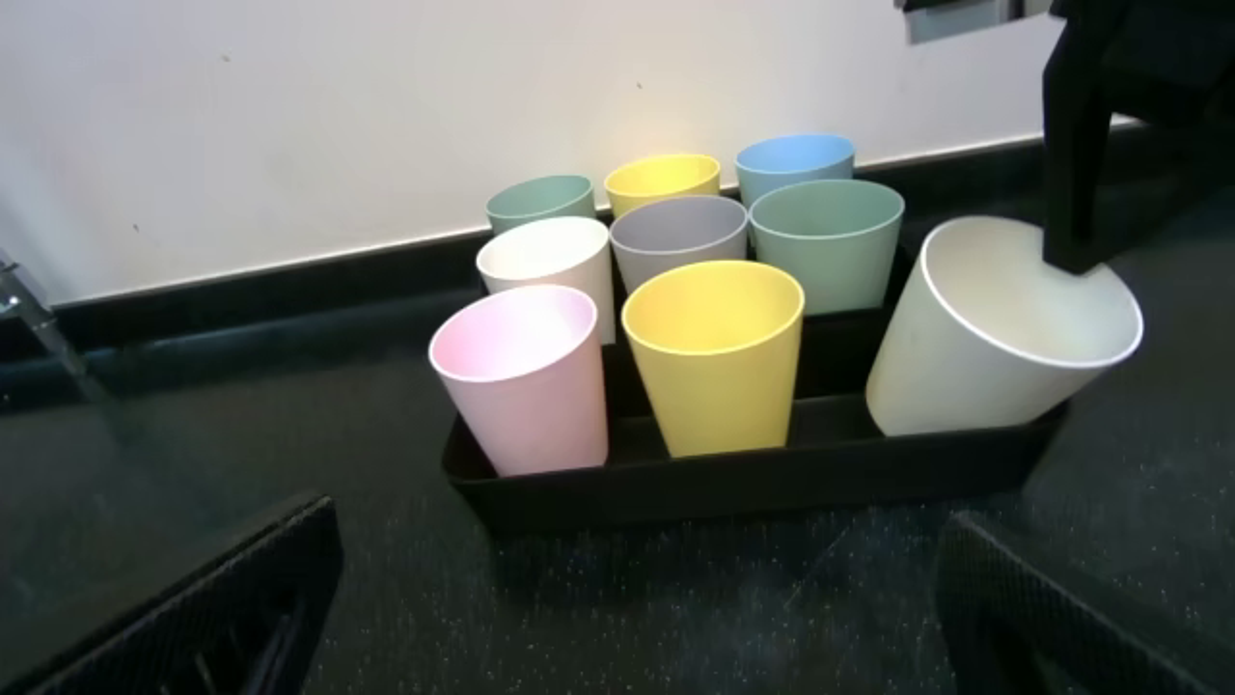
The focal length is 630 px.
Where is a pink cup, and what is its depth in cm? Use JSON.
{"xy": [516, 346], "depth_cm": 31.3}
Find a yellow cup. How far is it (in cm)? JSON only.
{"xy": [714, 311], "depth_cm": 30.4}
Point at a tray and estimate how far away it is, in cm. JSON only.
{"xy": [842, 466], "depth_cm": 26.4}
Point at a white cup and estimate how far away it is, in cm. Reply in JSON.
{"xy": [971, 360], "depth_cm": 22.2}
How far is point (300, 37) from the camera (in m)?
0.462
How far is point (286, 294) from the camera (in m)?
0.560
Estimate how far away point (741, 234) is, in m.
0.342
